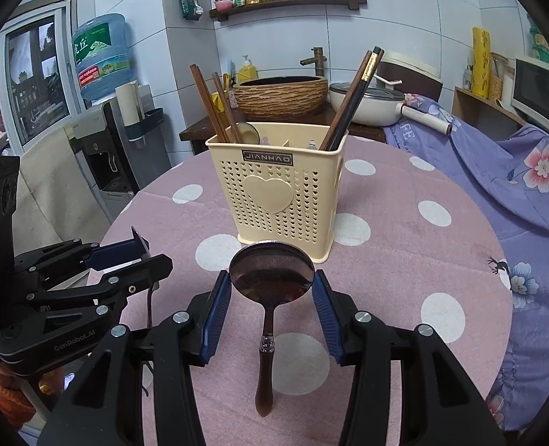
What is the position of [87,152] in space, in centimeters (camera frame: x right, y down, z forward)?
(-87.8, -32.7, 70.8)

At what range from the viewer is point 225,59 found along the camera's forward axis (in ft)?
3.08

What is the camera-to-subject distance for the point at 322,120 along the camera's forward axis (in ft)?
2.35

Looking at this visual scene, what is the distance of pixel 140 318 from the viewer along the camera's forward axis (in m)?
0.23

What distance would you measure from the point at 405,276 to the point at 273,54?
113.8 cm

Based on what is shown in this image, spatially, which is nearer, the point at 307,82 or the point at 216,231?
the point at 216,231

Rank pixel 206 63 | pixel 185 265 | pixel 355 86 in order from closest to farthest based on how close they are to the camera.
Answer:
1. pixel 355 86
2. pixel 185 265
3. pixel 206 63

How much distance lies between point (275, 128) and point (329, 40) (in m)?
0.96

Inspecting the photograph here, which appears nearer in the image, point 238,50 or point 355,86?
point 355,86

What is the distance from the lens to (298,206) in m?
0.23

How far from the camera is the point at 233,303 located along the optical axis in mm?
247

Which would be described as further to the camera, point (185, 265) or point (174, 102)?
point (174, 102)

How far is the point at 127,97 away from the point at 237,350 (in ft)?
2.81

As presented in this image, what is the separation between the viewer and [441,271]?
23.5 cm

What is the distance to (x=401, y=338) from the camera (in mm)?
68

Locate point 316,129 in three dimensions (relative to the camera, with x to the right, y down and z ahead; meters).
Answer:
(0.048, -0.105, 0.229)

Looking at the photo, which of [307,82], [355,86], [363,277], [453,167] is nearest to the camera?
[355,86]

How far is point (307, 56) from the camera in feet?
2.80

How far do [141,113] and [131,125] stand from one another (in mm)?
61

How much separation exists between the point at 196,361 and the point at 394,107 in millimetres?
774

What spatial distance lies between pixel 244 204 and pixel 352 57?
103.3 centimetres

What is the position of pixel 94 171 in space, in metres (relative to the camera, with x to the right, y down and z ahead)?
(-0.889, -0.248, 0.792)

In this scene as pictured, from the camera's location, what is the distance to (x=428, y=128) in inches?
20.63
